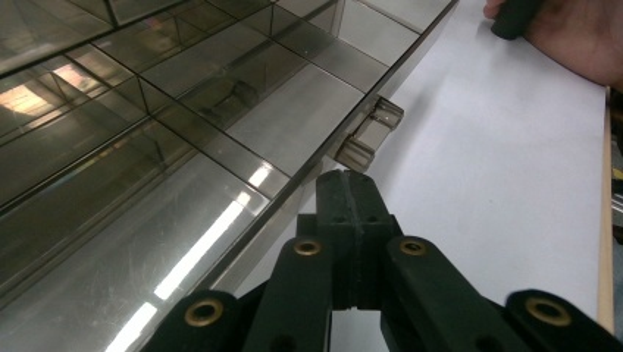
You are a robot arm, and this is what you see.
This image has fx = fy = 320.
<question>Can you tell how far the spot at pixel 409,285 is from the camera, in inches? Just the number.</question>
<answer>2.4</answer>
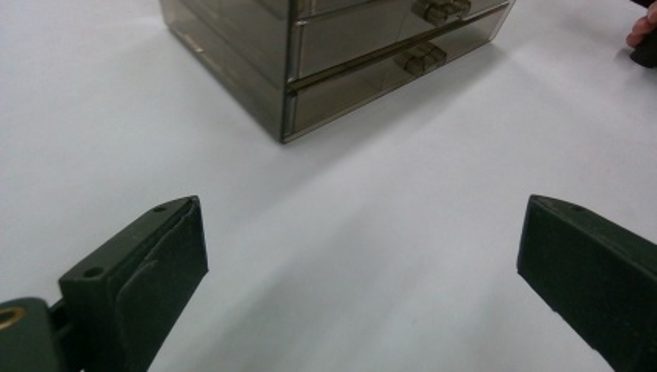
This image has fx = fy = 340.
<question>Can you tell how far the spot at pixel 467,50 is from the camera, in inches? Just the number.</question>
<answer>10.7</answer>
